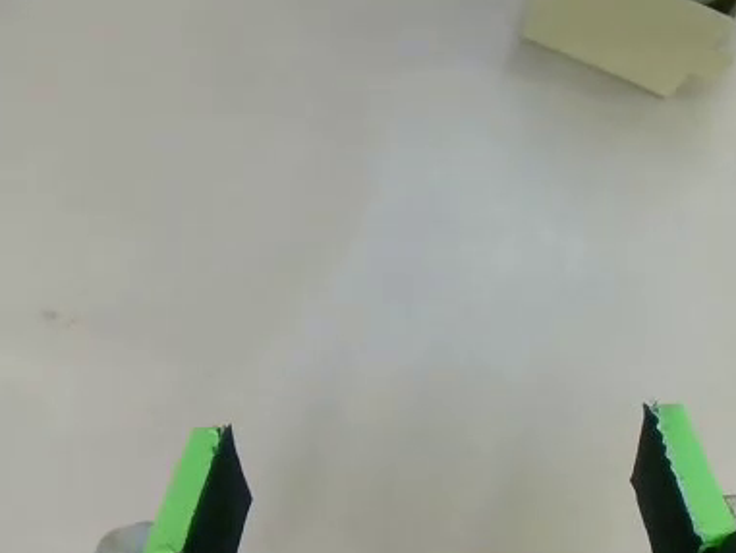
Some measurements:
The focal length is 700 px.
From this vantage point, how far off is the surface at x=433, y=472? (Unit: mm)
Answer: 317 millimetres
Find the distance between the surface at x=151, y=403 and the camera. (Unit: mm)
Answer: 333 millimetres
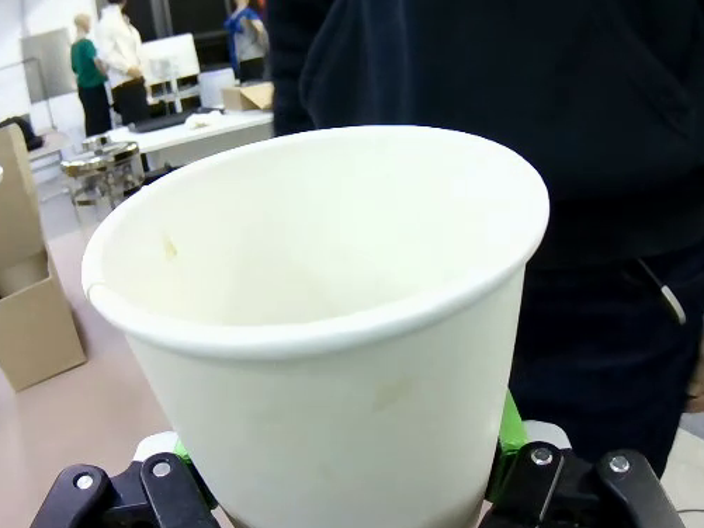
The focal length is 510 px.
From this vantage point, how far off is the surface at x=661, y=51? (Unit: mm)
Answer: 229 millimetres
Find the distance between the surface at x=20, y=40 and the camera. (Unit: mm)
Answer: 4708 millimetres
